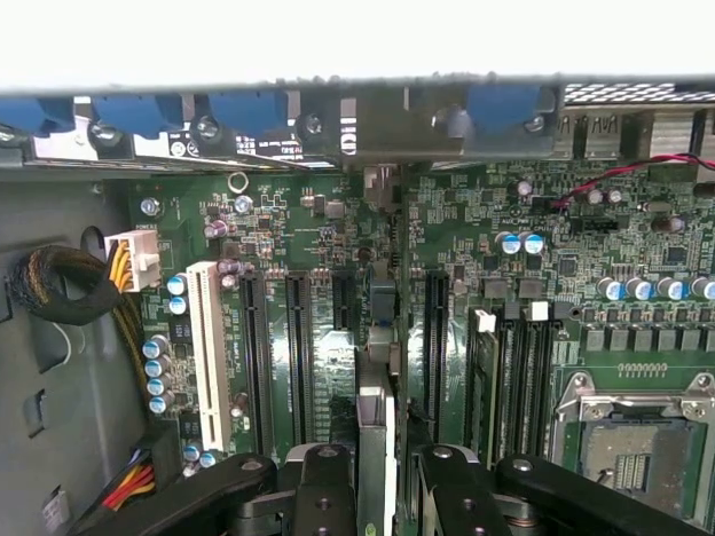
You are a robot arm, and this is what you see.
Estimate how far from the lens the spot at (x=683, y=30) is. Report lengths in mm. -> about 43 mm
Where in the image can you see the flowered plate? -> I can't see the flowered plate here.
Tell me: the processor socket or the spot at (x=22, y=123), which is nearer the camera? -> the spot at (x=22, y=123)
